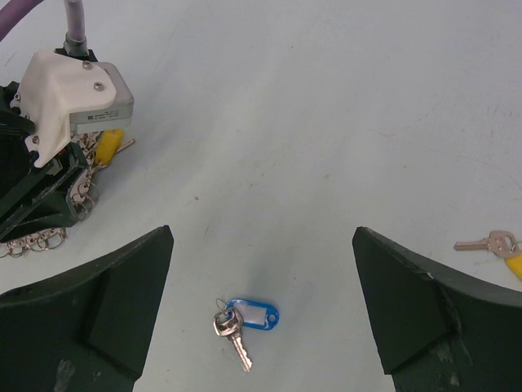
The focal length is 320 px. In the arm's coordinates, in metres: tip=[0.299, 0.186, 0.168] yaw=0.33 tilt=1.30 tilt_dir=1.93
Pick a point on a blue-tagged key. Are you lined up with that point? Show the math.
Blue-tagged key: pixel (259, 316)
Going straight down, the gripper lands at: (281, 284)
Gap right in the picture ≈ -0.019 m
Gap up in the picture ≈ -0.028 m
Picture right, in the arm's axes = (cos(yaw), sin(yaw)) = (cos(0.33), sin(0.33)) = (0.946, 0.324)
Picture up, in the arm's axes = (-sin(yaw), cos(yaw)) = (-0.324, 0.946)
Move = gap right * picture right + gap up * picture up = -0.019 * (0.946, 0.324) + (-0.028) * (-0.324, 0.946) = (-0.009, -0.033) m
New position = tip + move = (0.299, 0.186) + (-0.009, -0.033) = (0.290, 0.153) m
Length of the move = sqrt((-0.009)^2 + (-0.033)^2) = 0.034 m
Lined up (within 0.02 m)? 0.034 >= 0.02, so no
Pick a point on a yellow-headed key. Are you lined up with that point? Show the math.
Yellow-headed key: pixel (111, 138)
Going straight down, the gripper lands at: (281, 284)
Gap right in the picture ≈ -0.186 m
Gap up in the picture ≈ 0.160 m
Picture right, in the arm's axes = (cos(yaw), sin(yaw)) = (cos(0.33), sin(0.33)) = (0.946, 0.324)
Picture up, in the arm's axes = (-sin(yaw), cos(yaw)) = (-0.324, 0.946)
Move = gap right * picture right + gap up * picture up = -0.186 * (0.946, 0.324) + 0.160 * (-0.324, 0.946) = (-0.228, 0.091) m
New position = tip + move = (0.299, 0.186) + (-0.228, 0.091) = (0.071, 0.277) m
Length of the move = sqrt((-0.228)^2 + 0.091^2) = 0.245 m
Lined up (within 0.02 m)? 0.245 >= 0.02, so no
